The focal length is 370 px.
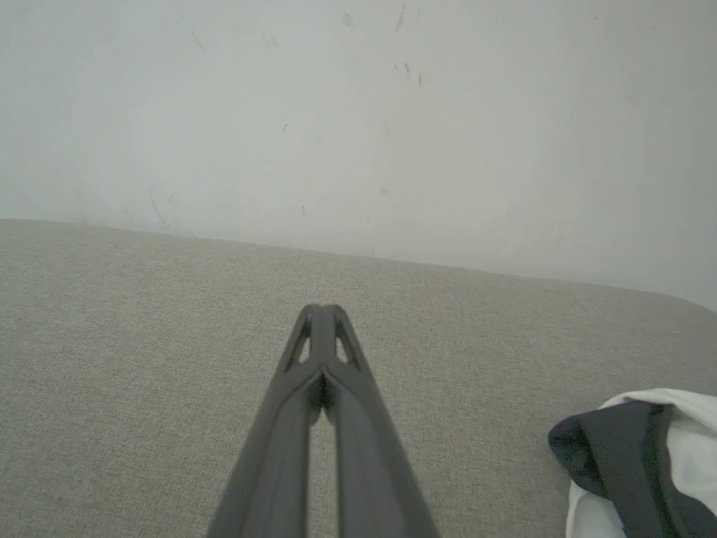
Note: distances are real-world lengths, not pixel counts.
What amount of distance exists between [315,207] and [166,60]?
0.294 metres

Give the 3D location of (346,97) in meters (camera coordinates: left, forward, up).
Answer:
(0.016, 0.494, 0.230)

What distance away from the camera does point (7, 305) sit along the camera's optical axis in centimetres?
30.7

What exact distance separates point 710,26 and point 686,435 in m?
0.466

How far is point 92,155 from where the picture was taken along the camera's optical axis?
575mm

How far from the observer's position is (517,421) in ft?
0.898

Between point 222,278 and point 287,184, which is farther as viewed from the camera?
point 287,184

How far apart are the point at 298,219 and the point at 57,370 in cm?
41.0

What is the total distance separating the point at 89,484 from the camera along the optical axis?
197 mm

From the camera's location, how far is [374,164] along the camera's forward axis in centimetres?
54.5

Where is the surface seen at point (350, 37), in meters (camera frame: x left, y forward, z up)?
(0.010, 0.453, 0.286)

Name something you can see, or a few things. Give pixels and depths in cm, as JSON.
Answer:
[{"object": "garment", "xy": [686, 464], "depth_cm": 21.1}]

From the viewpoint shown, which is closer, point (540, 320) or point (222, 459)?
point (222, 459)

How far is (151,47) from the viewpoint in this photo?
472 millimetres

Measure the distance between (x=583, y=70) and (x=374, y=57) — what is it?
9.88 inches

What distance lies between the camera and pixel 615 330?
0.388 meters

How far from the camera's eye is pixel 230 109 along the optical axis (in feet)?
1.688

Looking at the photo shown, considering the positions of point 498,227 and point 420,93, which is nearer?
point 420,93
